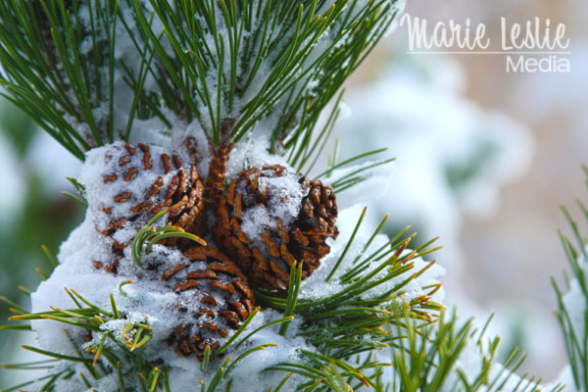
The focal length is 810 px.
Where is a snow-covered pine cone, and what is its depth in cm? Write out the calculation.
Pixel: (141, 193)
Opposite edges: (88, 199), (203, 189)
Apparent span = sqrt((203 - 88)**2 + (199 - 189)**2) = 115 px
Physical span ~ 4.5 cm
Depth = focal length * physical span / apparent span = 810 * 4.5 / 115 = 31.7 cm
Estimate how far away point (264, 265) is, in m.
0.32
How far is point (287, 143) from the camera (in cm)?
34.3
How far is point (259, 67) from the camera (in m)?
0.32
